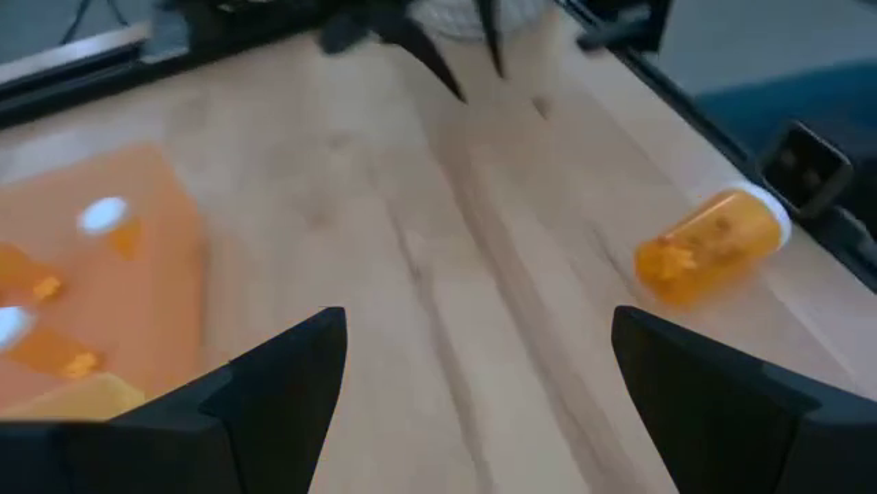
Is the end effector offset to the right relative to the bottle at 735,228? Nope.
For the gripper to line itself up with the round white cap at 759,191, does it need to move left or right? Right.
